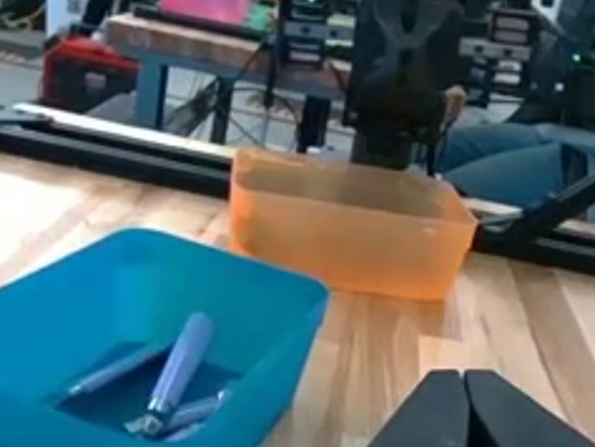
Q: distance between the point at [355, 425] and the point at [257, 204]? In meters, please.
~0.211 meters.
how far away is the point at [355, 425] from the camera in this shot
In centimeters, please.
~44.1 centimeters.
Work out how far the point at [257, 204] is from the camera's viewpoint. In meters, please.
~0.601 meters.
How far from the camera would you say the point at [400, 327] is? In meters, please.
~0.570 meters.
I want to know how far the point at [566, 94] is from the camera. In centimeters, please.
~190.7 centimeters.
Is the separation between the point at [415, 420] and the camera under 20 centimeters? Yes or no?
Yes.
